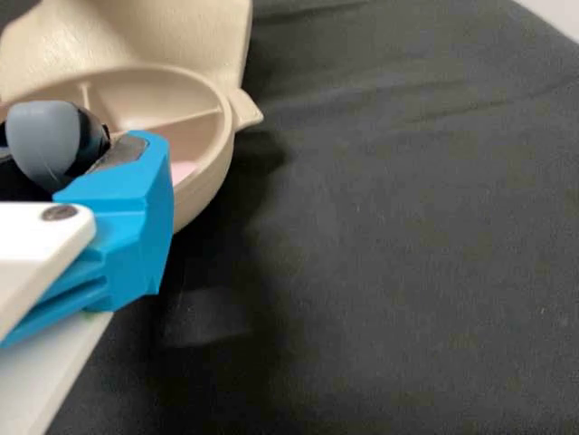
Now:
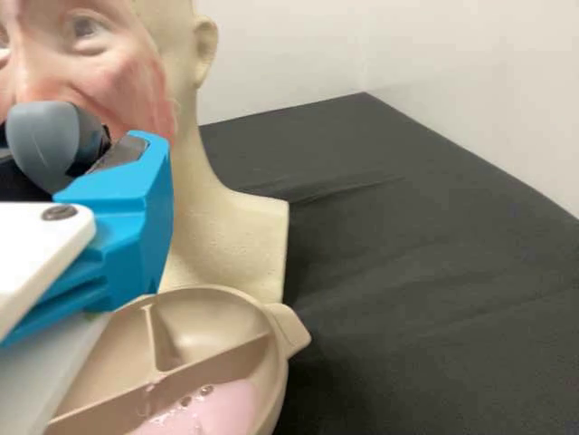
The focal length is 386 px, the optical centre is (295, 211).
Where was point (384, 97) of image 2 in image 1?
out of view
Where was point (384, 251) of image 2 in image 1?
[356, 63]
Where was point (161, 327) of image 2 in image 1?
[101, 109]
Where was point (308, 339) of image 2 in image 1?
[260, 117]
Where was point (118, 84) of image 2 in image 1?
out of view
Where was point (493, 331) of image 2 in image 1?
[454, 130]
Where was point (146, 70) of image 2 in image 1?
out of view
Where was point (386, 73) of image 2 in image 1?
out of view
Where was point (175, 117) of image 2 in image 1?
out of view
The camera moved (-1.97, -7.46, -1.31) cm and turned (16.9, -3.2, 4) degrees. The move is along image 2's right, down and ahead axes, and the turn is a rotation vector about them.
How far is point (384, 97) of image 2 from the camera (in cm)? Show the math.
Same point in image 1: out of view, so can't triangulate
Estimated depth ≈ 88.1 cm
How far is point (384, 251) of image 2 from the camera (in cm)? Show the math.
Same point in image 1: (356, 63)
Lens distortion: small
With the camera's turn undone = (356, 63) rotated by (-16.9, 3.2, -4) degrees = (368, 178)
Shift in y = 178 - 251 = -73 px
Pixels from centre = 178 - 211 = -33 px
Depth = (focal length · move down - pixels from centre · move ahead) / shift = (386 · (-7.46) - (-33) · (-1.31)) / (-73) = (-2879.56 - 43.23) / (-73) = -2922.79 / (-73) = 40.0 cm
